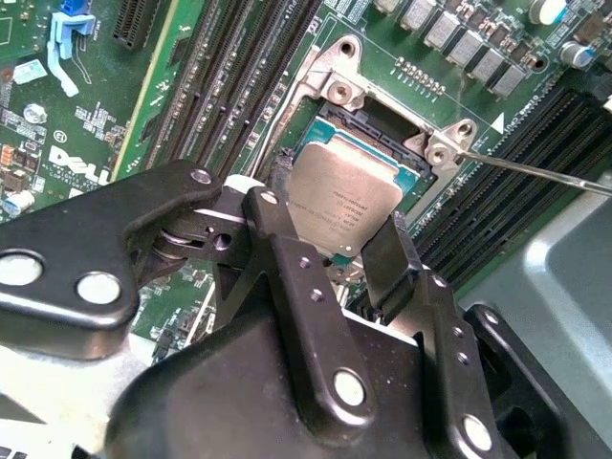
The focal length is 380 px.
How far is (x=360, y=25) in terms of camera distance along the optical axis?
129mm

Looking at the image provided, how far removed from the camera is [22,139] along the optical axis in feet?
0.507

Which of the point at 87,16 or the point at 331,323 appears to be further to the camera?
the point at 87,16

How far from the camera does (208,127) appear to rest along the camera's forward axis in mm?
147

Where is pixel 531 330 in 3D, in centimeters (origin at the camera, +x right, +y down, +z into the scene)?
(9.5, 4.3, 15.7)

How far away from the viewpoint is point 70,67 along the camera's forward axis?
13.9cm

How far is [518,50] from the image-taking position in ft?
0.433

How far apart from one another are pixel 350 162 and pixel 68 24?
10.3cm

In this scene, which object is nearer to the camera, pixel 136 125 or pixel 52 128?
pixel 136 125

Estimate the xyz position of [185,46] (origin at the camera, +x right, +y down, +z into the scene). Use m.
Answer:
(-0.040, -0.061, 0.126)

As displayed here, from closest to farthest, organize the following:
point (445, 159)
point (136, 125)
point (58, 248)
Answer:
point (58, 248)
point (136, 125)
point (445, 159)

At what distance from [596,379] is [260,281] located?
124 millimetres

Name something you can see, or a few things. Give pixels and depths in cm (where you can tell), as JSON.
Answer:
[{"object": "cpu", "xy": [346, 196], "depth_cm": 14.6}, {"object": "thin lever wire", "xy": [535, 171]}]

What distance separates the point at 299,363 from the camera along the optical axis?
0.063 metres

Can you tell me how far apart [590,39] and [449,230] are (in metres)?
0.085

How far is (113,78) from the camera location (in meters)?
0.141

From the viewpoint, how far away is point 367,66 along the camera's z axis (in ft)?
0.448
